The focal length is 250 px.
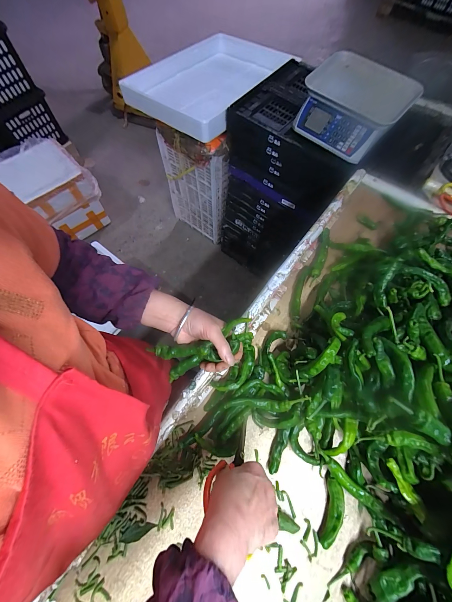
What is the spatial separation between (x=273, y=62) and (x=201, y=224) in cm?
79.7

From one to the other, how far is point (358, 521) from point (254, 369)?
0.286 meters

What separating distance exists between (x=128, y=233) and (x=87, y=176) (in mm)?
372

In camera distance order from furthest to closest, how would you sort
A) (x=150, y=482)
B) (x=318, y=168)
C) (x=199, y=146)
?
(x=199, y=146), (x=318, y=168), (x=150, y=482)

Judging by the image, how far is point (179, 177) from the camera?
4.147ft

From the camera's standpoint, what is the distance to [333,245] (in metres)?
0.591

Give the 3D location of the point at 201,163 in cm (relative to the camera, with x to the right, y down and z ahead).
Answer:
(-10.2, -57.9, 103.8)

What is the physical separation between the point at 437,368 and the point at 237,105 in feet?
3.134

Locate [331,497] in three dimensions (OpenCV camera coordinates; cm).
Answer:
(17.0, 31.7, 39.6)

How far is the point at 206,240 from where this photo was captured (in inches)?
60.82

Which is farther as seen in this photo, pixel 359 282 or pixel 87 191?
pixel 87 191

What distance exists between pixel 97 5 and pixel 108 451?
2.880m

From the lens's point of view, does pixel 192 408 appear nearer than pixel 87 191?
Yes

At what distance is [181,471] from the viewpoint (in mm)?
412

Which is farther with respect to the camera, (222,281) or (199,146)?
(222,281)

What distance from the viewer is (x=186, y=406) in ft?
1.422

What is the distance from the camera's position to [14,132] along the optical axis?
143.8 centimetres

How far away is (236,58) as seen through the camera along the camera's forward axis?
1.156 metres

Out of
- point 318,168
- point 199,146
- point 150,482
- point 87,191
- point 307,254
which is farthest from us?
point 87,191

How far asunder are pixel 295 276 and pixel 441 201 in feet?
1.493

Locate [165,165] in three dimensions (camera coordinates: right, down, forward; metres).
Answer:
(-0.309, -0.697, 1.262)

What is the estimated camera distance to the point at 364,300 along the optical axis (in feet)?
1.563

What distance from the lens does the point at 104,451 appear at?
269mm
